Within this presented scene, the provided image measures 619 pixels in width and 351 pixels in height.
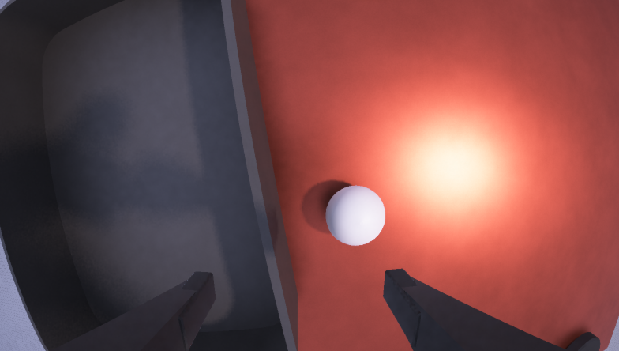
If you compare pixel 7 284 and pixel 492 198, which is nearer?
pixel 492 198

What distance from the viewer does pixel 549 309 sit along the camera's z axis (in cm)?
24.0

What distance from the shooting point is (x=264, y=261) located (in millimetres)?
217

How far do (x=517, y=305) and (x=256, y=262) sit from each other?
10.29 inches

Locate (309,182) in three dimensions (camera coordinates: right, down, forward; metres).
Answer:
(0.000, 0.005, 0.215)

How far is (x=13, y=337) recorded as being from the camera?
1054 millimetres

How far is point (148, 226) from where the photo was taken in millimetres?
210

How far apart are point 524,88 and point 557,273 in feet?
0.651

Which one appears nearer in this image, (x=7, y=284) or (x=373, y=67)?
(x=373, y=67)

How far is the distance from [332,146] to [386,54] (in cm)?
8.0

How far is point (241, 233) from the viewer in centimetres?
21.4

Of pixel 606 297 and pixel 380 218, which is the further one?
pixel 606 297

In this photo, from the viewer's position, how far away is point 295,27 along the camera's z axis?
0.202 meters

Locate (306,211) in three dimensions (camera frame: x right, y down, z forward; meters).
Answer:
(-0.002, 0.026, 0.217)

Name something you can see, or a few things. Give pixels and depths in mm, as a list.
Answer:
- bin (136, 164): 205 mm
- ball (355, 215): 178 mm

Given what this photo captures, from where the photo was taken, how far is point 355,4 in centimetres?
20.2

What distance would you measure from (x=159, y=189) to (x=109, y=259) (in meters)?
0.086

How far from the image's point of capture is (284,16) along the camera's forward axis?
0.659 ft
